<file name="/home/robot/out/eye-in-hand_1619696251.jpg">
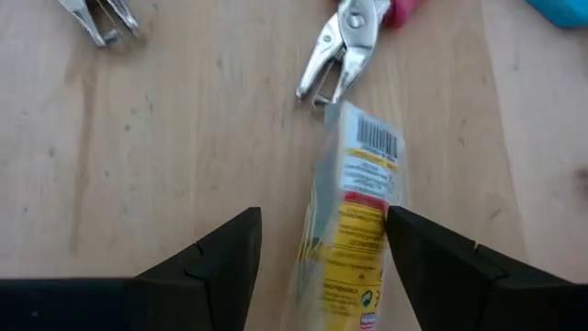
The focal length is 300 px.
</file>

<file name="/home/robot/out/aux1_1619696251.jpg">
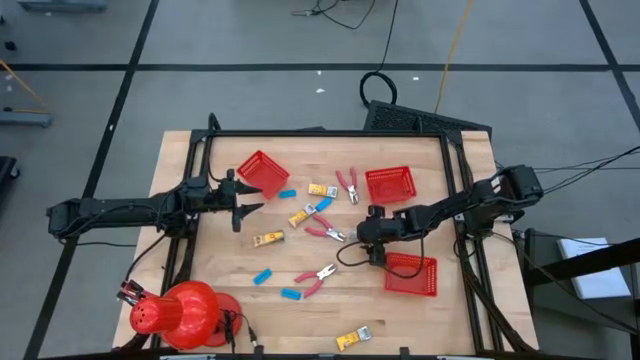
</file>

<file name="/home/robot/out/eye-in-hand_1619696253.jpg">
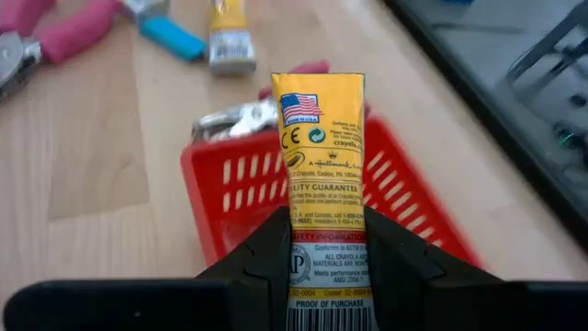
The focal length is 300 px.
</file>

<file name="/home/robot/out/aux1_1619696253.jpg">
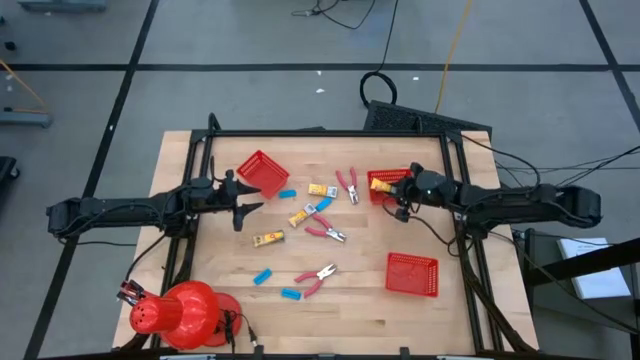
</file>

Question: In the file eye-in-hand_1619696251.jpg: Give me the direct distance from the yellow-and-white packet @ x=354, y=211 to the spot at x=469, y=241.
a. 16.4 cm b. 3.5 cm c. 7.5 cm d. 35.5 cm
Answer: b

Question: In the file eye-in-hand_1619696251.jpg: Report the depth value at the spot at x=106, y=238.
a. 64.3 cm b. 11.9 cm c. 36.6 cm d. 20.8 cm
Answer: b

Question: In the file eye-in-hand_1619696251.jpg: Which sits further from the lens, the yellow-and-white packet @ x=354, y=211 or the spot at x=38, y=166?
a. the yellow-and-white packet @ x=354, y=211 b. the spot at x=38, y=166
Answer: b

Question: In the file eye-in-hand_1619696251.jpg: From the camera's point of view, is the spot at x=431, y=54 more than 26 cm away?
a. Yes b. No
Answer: b

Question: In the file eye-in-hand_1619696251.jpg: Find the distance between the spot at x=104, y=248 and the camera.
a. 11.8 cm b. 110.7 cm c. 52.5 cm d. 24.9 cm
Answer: a

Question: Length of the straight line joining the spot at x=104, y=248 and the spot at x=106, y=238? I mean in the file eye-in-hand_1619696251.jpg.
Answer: 0.4 cm

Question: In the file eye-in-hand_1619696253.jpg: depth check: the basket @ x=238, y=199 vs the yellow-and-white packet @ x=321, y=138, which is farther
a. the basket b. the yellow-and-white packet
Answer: a

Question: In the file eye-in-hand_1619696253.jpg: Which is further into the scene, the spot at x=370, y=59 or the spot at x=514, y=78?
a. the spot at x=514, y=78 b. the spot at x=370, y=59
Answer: a

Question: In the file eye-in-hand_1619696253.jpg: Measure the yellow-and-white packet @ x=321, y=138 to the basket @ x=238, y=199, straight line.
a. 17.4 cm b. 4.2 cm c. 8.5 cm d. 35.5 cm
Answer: c

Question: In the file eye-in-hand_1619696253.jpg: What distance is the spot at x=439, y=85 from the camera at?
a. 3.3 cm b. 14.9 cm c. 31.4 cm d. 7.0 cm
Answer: c

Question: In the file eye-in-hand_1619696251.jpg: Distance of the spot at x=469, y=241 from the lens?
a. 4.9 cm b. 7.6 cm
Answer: b

